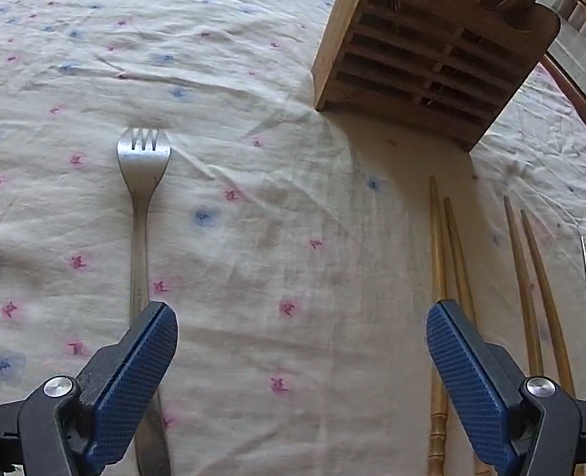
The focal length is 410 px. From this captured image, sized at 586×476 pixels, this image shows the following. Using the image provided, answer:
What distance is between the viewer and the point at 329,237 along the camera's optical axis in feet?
0.712

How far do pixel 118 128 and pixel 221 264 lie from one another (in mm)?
104

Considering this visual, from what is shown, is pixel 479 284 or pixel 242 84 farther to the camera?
pixel 242 84

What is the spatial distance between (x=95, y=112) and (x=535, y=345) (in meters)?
0.303

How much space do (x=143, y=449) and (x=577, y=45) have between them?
95.2 centimetres

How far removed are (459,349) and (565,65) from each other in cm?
68.9

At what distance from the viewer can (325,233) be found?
217 millimetres

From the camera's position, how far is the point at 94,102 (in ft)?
0.719

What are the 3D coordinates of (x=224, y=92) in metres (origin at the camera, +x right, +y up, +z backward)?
(-0.046, 0.096, -0.256)

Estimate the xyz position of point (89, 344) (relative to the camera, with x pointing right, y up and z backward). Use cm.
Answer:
(-8.2, -4.5, -14.7)

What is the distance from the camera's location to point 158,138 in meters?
0.211

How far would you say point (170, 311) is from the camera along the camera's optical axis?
0.374 feet

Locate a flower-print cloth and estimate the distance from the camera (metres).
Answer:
(252, 43), 0.308 metres

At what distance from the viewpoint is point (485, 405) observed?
7.7 cm

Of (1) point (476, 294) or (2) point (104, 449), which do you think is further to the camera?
(1) point (476, 294)

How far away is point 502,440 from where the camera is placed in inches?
2.64

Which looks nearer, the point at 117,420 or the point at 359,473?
the point at 117,420

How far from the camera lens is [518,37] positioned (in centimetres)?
22.4
